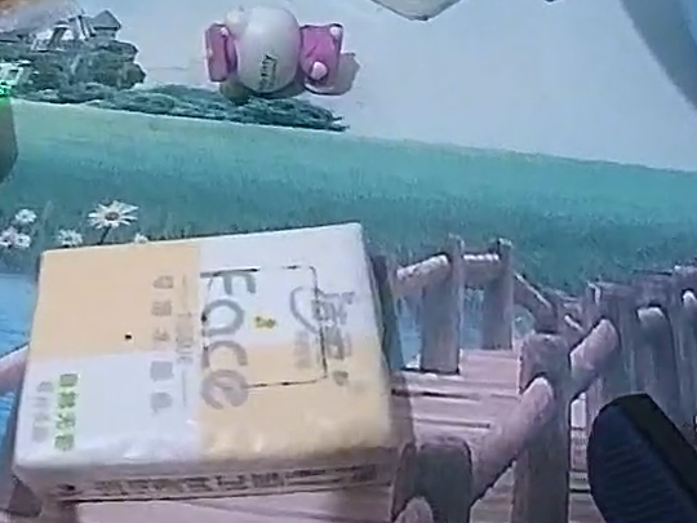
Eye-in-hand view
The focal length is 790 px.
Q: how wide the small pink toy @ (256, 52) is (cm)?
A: The breadth of the small pink toy @ (256, 52) is about 2.2 centimeters.
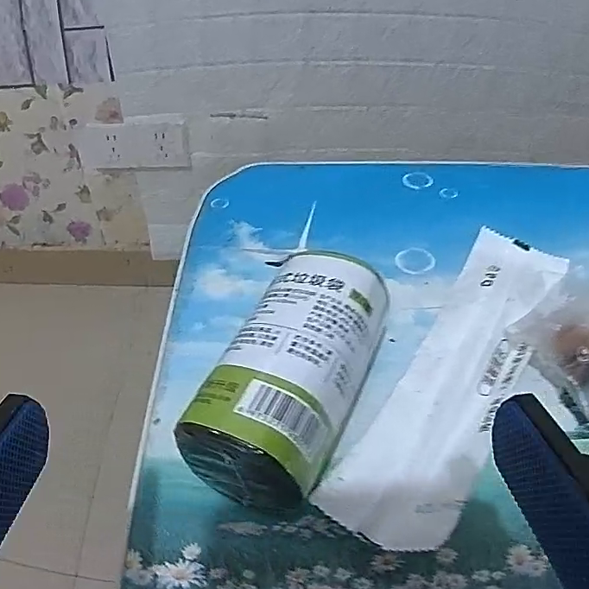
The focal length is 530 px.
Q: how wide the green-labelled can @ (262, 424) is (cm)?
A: The breadth of the green-labelled can @ (262, 424) is about 4.6 centimeters.
